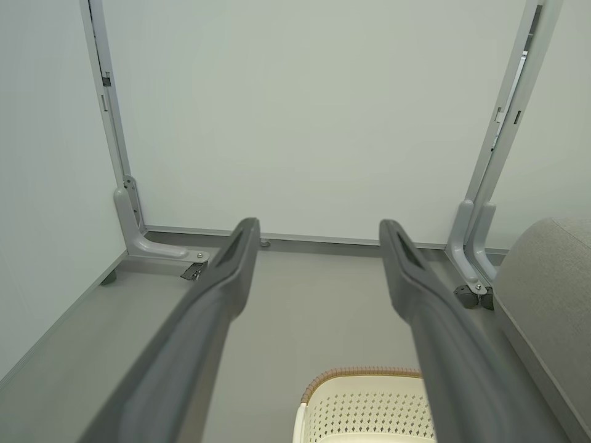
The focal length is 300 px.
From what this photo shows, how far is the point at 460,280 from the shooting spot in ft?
2.840

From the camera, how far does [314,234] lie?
92.1 cm

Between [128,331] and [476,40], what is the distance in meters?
1.040

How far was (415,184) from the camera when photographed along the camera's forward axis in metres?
0.829

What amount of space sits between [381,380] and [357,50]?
26.65 inches

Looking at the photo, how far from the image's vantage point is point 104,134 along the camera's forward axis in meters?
0.671

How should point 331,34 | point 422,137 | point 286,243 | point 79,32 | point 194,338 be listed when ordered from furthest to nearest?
1. point 286,243
2. point 422,137
3. point 331,34
4. point 79,32
5. point 194,338

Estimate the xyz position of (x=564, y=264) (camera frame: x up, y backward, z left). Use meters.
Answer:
(-0.077, -0.503, -0.480)

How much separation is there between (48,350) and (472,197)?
1106 millimetres

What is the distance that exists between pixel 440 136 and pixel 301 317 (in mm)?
587

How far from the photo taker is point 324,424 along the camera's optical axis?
0.492 metres

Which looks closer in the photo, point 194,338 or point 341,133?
point 194,338

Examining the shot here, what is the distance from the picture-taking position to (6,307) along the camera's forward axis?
49.0 centimetres

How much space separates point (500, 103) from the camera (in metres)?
0.717

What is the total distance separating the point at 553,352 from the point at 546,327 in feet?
0.141

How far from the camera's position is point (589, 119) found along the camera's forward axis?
717 mm

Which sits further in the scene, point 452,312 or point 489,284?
point 489,284

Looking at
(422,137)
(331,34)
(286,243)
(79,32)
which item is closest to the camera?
(79,32)

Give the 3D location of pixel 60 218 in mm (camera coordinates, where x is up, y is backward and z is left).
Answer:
(5, -580, 444)

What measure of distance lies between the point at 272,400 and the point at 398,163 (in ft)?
2.080

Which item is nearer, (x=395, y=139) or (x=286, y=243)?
(x=395, y=139)

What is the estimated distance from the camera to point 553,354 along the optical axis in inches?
19.59

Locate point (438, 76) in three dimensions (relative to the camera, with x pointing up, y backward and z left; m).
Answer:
(0.350, -0.692, -0.344)
